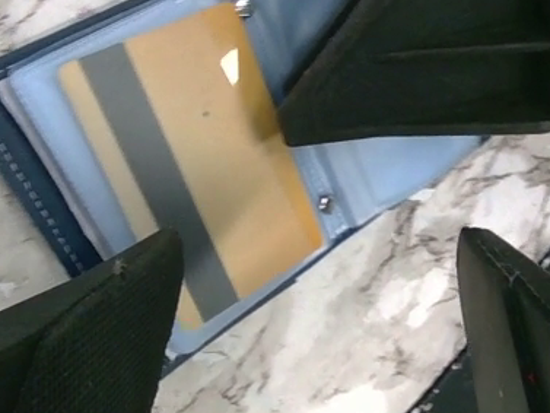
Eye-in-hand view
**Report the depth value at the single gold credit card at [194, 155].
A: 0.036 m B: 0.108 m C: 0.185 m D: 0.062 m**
C

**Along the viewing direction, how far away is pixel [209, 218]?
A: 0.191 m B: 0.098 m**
A

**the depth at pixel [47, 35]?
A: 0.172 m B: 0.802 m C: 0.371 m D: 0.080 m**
A

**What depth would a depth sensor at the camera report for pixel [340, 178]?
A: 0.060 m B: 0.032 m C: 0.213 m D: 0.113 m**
C

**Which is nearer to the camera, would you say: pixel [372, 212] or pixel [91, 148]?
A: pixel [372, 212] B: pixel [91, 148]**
B

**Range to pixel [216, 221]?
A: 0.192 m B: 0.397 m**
A

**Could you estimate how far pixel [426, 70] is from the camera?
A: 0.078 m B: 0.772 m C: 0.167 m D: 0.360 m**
C

